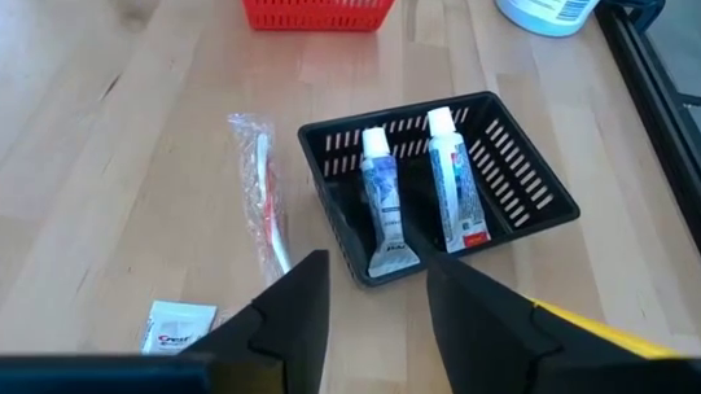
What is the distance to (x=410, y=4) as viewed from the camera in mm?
456

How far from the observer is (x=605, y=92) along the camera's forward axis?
1.402ft

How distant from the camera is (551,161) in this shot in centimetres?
36.3

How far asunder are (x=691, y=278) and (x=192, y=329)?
0.358m

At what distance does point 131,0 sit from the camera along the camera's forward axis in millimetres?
386

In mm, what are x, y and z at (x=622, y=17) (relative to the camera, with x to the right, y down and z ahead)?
(314, -207, 485)

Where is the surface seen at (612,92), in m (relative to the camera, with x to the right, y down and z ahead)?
(0.267, -0.106, 0.429)

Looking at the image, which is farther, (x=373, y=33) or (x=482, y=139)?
(x=373, y=33)

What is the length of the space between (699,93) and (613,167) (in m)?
2.114

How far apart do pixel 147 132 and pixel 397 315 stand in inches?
8.80

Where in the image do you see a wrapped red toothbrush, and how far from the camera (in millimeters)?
(261,201), 295 millimeters

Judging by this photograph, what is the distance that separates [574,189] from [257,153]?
0.852 ft

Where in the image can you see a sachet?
(178, 327)

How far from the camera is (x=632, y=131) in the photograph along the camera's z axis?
1.317 ft

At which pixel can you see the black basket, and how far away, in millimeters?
(451, 187), 286 millimeters

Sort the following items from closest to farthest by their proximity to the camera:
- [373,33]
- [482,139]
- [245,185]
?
[245,185] < [482,139] < [373,33]

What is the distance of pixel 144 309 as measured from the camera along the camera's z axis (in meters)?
0.243

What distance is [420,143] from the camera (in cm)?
31.8

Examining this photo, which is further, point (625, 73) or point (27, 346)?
point (625, 73)

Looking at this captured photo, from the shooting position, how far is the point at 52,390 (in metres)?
0.033
